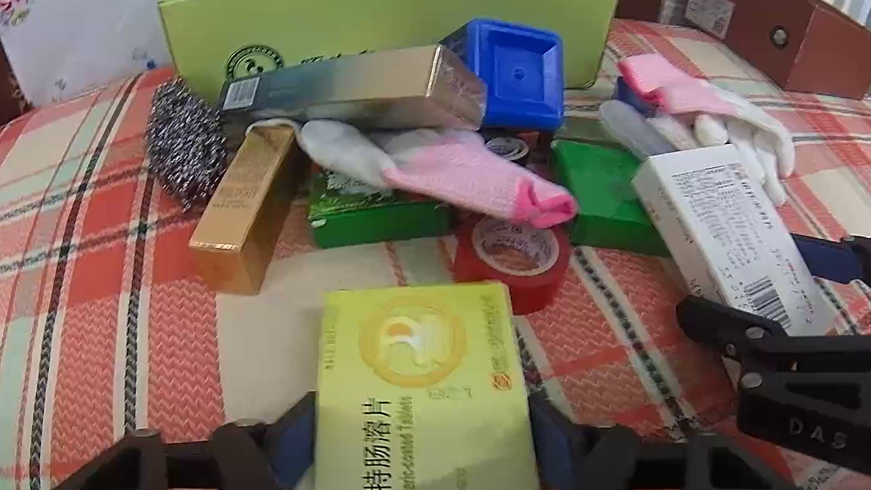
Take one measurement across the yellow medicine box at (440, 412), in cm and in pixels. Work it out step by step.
Real size ~ 6.3 cm
Opposite edges: (316, 411), (529, 414)
Size in pixels = sqrt((529 - 316)**2 + (414 - 411)**2) = 213 px
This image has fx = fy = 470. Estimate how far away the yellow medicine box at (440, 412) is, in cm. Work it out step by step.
Distance from the camera = focal length * real size / size in pixels = 470 * 6.3 / 213 = 13.9 cm
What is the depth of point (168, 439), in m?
0.148
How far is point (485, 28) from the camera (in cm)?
20.1
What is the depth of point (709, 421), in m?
0.159
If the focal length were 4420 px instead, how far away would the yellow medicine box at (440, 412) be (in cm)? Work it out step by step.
Distance from the camera = focal length * real size / size in pixels = 4420 * 6.3 / 213 = 130.7 cm
